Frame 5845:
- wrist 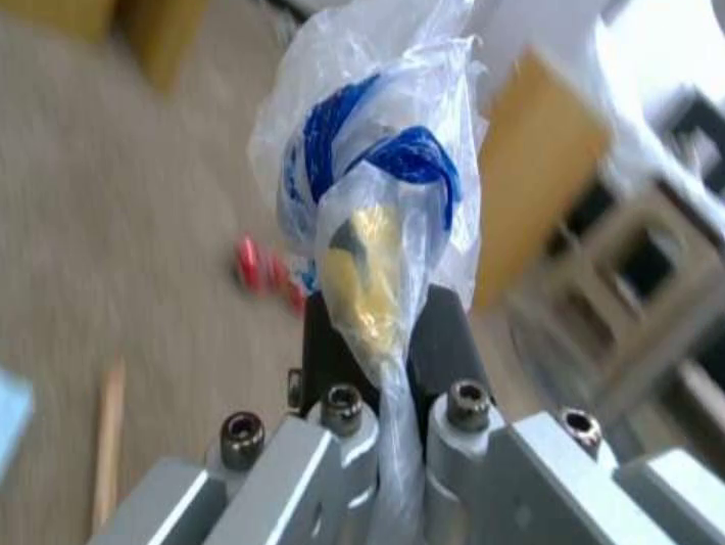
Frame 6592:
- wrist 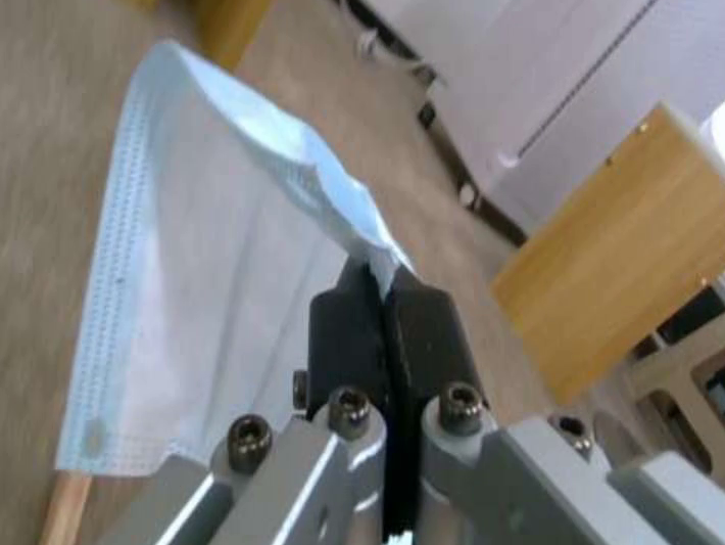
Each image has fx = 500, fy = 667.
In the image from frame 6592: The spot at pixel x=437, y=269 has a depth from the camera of 94.7 cm.
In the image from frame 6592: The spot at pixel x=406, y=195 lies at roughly 105.6 cm from the camera.
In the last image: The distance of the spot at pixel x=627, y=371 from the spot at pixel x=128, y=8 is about 170.6 cm.
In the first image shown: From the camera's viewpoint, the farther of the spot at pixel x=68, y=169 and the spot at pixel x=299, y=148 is the spot at pixel x=68, y=169.
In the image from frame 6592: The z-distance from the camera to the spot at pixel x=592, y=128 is 132.4 cm.
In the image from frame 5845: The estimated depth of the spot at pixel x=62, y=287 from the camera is 44.0 cm.
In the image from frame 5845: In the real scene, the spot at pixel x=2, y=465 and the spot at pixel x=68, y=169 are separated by 29.3 cm, point to point.
